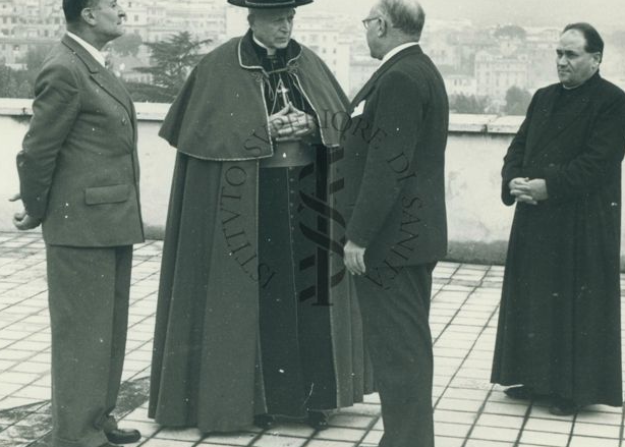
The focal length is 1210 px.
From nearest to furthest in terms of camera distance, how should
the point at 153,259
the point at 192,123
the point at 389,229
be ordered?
the point at 389,229
the point at 192,123
the point at 153,259

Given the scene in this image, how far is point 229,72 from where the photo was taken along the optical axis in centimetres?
571

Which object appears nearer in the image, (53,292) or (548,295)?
(53,292)

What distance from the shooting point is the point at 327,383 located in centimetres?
580

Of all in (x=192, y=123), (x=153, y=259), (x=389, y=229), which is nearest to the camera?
(x=389, y=229)

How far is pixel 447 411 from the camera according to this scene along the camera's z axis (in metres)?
6.06

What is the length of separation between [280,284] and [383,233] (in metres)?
1.06

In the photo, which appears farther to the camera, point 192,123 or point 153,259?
point 153,259

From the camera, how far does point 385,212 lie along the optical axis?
15.5 feet

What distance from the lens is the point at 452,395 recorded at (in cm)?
634

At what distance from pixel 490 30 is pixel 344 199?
6.02 metres

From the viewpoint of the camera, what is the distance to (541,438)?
18.6ft

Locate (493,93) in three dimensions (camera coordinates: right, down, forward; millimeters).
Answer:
(1553, -1120, 10406)

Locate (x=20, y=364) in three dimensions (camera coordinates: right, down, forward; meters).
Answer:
(-1.62, 0.78, 6.78)

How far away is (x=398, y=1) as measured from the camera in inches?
190

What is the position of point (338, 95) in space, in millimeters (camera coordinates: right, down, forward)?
(128, -634, 5988)

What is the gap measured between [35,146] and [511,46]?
6.32 m

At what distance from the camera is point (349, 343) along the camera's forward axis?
5921 mm

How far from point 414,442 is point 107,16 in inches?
86.5

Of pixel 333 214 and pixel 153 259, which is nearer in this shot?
pixel 333 214

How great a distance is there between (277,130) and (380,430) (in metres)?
1.50

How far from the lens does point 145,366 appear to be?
6.81 m

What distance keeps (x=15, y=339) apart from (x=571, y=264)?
335cm
